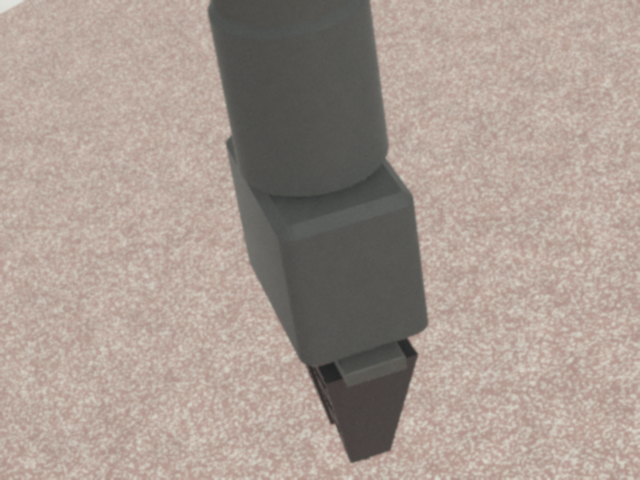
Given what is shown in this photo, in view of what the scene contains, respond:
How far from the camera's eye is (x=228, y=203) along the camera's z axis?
3.089 metres

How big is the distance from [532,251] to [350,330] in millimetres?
2114

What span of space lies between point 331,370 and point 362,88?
0.352 feet

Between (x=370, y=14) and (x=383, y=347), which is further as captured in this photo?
(x=383, y=347)

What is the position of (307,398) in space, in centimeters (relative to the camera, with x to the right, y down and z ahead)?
(-1.9, 24.6, 244.7)

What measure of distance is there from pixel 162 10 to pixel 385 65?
3.025 feet

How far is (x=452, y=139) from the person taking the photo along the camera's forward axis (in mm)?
3057

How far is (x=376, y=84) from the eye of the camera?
20.56 inches

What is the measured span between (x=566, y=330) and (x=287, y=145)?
1943 mm

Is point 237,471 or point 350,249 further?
point 237,471

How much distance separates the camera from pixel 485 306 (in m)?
2.529

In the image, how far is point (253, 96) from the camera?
1.667 ft

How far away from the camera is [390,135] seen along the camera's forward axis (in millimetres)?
3147

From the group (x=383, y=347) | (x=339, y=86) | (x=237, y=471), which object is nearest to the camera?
(x=339, y=86)

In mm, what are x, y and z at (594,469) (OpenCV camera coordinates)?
(369, 309, 2120)

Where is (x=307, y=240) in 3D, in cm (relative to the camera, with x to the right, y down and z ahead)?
(-0.4, 0.0, 51.9)

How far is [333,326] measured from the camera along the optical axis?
0.542 m

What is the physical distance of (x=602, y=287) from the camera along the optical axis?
2483 millimetres

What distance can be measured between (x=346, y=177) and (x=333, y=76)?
3.9 cm

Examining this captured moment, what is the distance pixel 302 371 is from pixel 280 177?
78.93 inches

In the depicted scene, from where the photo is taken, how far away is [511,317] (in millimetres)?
2482

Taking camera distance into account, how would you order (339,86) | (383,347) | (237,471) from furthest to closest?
(237,471)
(383,347)
(339,86)
